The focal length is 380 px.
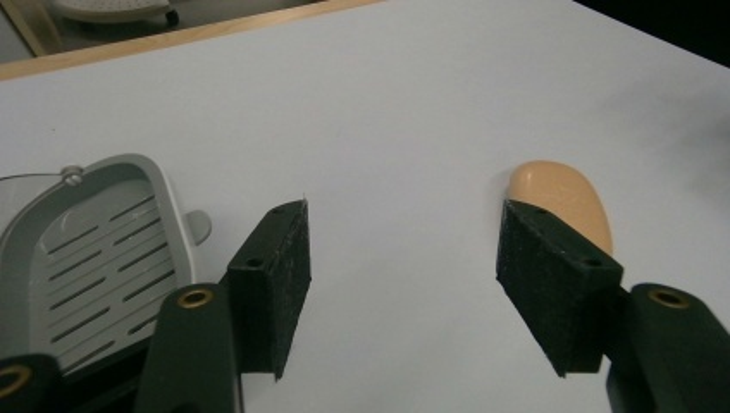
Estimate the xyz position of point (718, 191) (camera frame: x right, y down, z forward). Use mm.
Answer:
(257, -11, 270)

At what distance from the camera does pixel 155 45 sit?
39.2 cm

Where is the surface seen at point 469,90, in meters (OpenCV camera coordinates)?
(0.095, -0.107, 0.341)

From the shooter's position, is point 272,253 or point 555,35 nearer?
point 272,253

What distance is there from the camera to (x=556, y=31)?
42.8 centimetres

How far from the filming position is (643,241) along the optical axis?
23.8 cm

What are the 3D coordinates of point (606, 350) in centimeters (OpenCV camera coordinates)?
(4.6, 2.7, 7.1)

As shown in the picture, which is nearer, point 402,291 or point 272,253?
point 272,253

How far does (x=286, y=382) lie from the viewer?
0.572 feet

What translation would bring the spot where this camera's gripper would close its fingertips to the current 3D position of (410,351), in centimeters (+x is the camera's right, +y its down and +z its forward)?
(1.3, 6.5, 7.3)

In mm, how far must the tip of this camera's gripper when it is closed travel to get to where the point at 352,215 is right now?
129

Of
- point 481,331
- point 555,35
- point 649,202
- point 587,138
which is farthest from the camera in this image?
point 555,35

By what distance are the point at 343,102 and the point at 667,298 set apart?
0.28 m

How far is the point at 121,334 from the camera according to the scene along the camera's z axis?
151 millimetres

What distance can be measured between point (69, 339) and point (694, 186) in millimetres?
390

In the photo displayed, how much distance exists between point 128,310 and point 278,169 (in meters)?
0.13

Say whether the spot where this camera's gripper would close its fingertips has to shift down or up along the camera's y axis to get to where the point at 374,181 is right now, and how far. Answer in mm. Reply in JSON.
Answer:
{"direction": "up", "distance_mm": 25}

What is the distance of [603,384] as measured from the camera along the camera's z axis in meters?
0.18

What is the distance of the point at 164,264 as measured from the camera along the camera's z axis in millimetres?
165

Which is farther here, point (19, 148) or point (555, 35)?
point (555, 35)

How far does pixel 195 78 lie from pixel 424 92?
0.21m

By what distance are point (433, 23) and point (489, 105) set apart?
0.16 metres

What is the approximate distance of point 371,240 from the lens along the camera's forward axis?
0.752 ft

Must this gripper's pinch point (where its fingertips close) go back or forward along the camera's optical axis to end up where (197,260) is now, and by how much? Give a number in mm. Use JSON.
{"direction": "forward", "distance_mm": 40}

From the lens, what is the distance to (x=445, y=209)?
9.77 inches

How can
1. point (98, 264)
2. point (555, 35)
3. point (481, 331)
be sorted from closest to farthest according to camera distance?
point (98, 264) < point (481, 331) < point (555, 35)

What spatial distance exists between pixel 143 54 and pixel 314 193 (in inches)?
9.82
